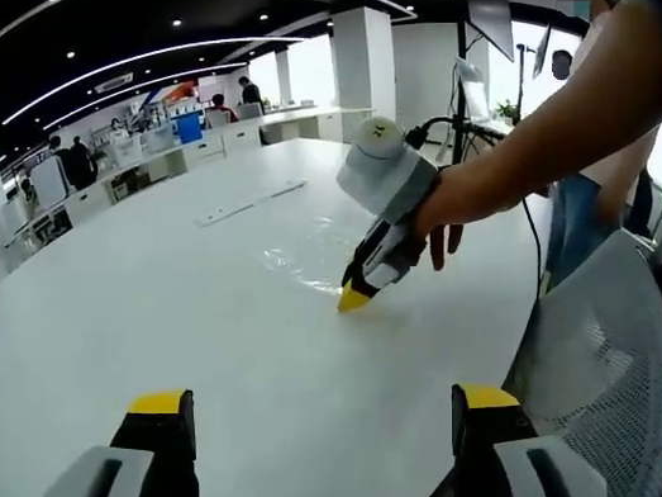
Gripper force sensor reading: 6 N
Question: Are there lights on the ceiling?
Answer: Yes, there are.

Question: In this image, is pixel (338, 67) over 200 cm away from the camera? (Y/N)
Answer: Y.

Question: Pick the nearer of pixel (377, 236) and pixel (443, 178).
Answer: Pixel (443, 178).

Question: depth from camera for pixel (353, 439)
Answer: 18.3 cm.

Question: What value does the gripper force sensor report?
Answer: The gripper force sensor reports 6 N.

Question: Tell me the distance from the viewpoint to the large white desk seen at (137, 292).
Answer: 36.0 cm.

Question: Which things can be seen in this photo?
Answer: The photo shows a white table, a hand-held device with a yellow tip, a person's arm, a mesh chair, clear plastic film, a thin strip, and people and desks in the background.

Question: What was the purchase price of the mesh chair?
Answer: The photo cannot show that.

